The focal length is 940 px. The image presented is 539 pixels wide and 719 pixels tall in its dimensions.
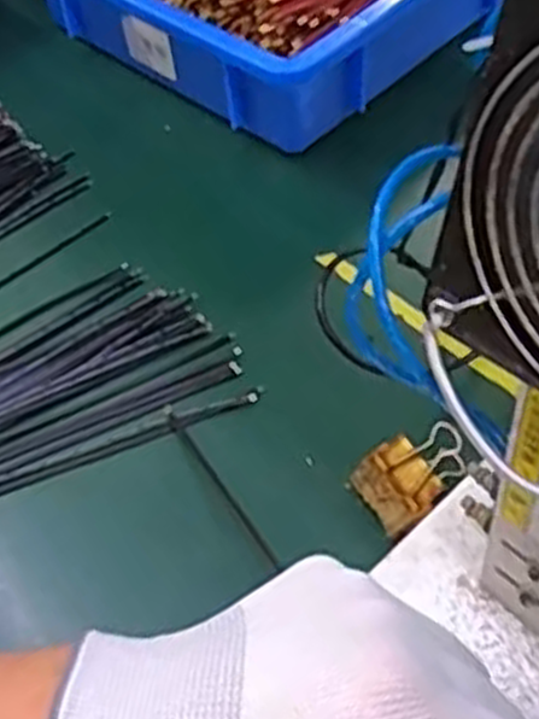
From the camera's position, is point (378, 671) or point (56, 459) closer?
point (378, 671)

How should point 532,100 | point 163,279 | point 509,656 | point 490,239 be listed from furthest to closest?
point 163,279 > point 509,656 > point 490,239 > point 532,100

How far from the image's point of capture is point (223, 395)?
18.93 inches

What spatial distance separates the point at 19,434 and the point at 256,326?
0.439ft

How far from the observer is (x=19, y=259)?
548mm

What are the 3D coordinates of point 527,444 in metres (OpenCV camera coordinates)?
(0.080, 0.026, 0.303)

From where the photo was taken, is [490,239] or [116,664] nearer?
[490,239]

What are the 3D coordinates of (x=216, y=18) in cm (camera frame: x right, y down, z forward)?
(-3.4, -21.7, 58.1)

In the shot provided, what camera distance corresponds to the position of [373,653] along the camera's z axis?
0.891ft

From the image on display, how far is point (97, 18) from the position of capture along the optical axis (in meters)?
0.638

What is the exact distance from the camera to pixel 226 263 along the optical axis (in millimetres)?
534

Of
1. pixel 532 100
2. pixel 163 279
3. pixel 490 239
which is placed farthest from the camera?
pixel 163 279

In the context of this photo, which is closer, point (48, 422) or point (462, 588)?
point (462, 588)

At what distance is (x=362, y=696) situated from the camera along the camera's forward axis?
0.262 meters

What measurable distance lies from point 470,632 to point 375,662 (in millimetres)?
124

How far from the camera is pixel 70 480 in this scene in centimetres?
45.8

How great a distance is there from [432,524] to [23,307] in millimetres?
256

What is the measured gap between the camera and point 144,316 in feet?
1.677

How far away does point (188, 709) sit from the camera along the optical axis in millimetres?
280

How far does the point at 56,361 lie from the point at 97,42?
293 mm

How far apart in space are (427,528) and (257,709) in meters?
0.154

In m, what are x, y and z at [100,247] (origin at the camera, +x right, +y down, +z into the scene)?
(-0.100, -0.066, 0.551)

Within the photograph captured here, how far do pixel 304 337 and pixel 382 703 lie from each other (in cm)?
25.1
